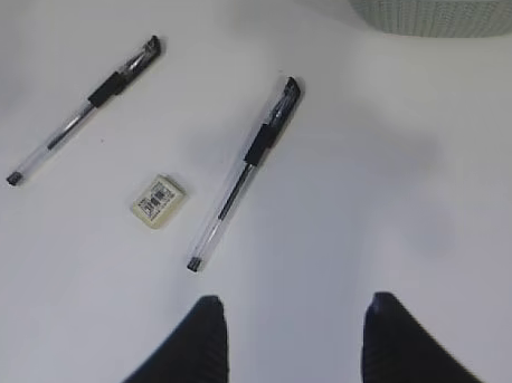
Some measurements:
Q1. Could you work out how far sideways the hand must move to line up with the pen at (119, 82)? Roughly is fine.
A1. For the fingers to line up with the pen at (119, 82), the hand should shift 12 cm left.

Q2. Depth to the pen at (119, 82), please. Roughly is fine.
A2. The camera is separated from the pen at (119, 82) by 40 cm.

